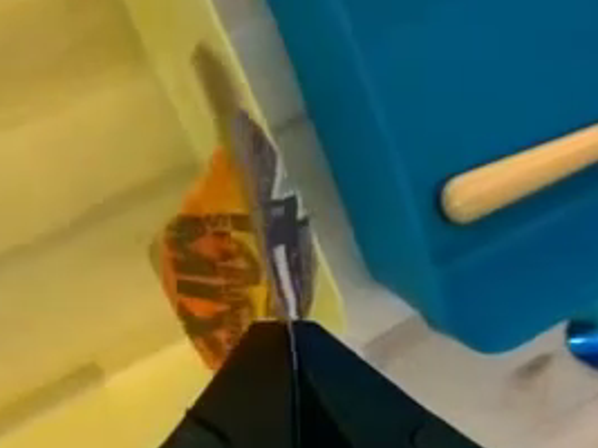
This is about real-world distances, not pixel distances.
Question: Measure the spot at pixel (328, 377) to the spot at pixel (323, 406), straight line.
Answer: 7 millimeters

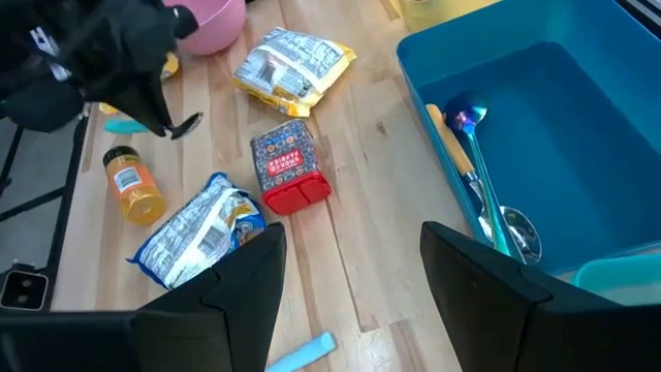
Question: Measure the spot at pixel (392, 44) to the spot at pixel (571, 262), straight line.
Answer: 317 millimeters

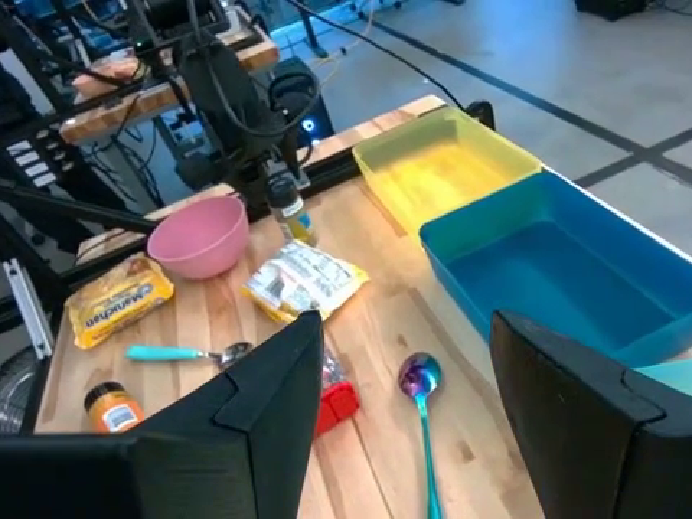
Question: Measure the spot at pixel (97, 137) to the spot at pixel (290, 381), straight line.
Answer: 1817 millimeters

